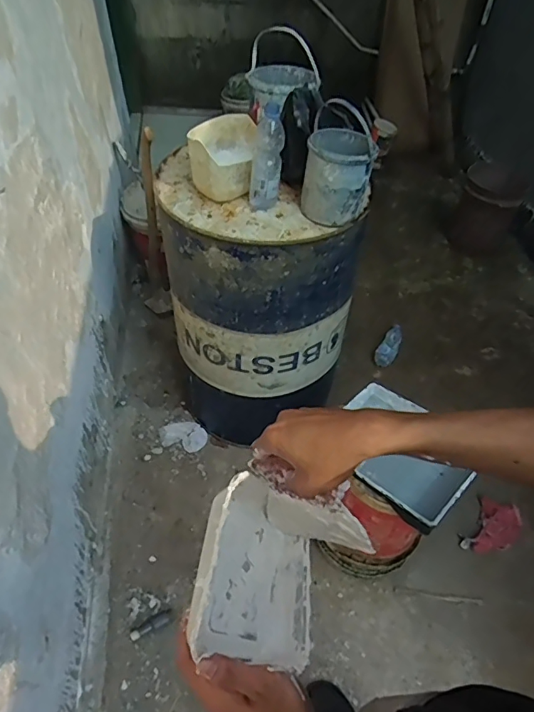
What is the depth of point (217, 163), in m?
1.107
